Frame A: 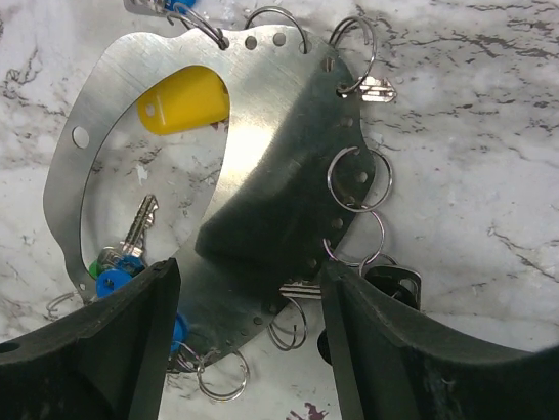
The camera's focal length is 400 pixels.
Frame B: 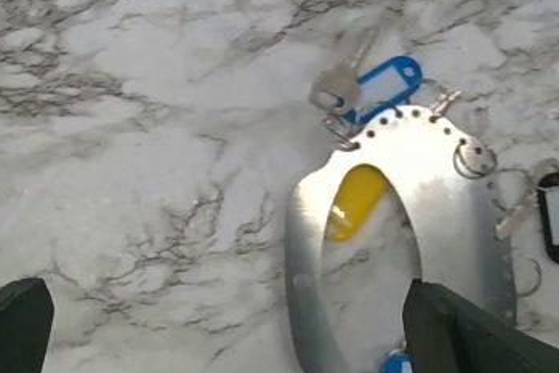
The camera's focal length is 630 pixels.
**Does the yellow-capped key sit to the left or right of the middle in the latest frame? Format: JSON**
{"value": "right"}

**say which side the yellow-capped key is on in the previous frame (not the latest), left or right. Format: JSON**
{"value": "left"}

